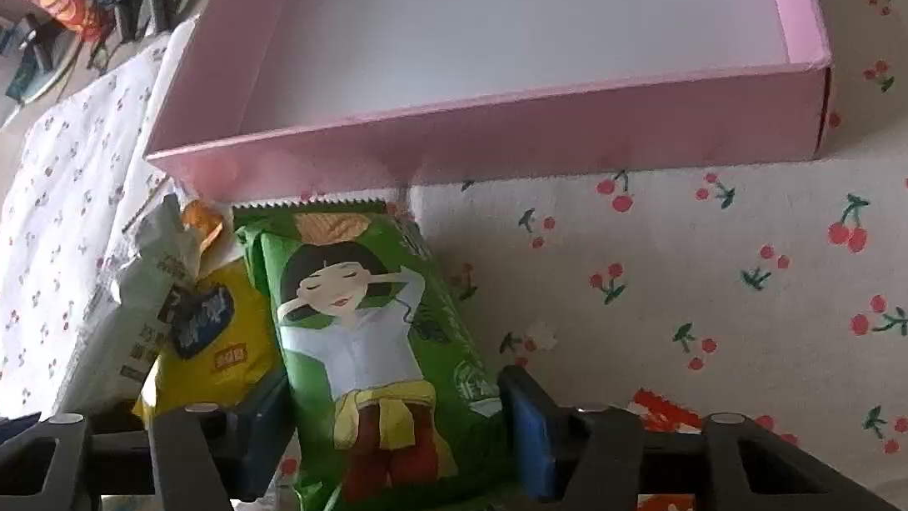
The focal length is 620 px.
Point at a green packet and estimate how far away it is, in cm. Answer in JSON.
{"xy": [401, 428], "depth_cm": 11.6}
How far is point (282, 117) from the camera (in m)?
0.278
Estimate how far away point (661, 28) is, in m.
0.201
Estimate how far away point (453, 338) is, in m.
0.135
